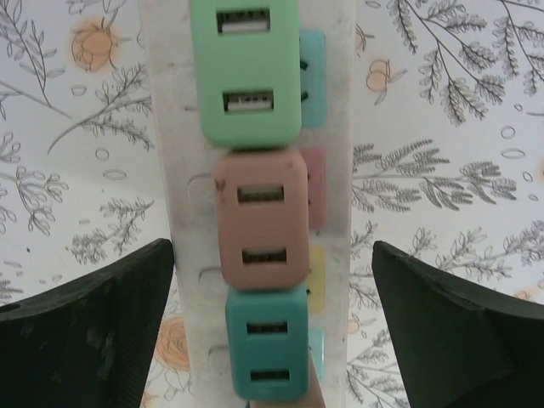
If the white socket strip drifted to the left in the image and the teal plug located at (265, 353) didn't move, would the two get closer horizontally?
No
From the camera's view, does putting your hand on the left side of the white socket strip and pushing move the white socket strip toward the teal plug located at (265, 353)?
Yes
